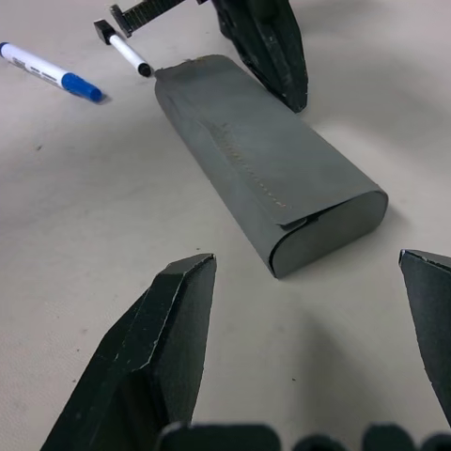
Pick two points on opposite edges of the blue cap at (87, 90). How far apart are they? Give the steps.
Real size ≈ 3.2 cm
Edges: (62, 78), (101, 97)
Apparent size = √((101 − 62)² + (97 − 78)²) = 43 px
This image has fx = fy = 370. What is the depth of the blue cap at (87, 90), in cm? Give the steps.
Distance = focal length × real size ÷ apparent size = 370 × 3.2 ÷ 43 = 27.5 cm
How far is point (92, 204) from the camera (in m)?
0.201
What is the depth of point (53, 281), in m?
0.169
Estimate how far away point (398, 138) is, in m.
0.214
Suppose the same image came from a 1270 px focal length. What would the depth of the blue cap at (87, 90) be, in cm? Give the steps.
Distance = focal length × real size ÷ apparent size = 1270 × 3.2 ÷ 43 = 94.5 cm
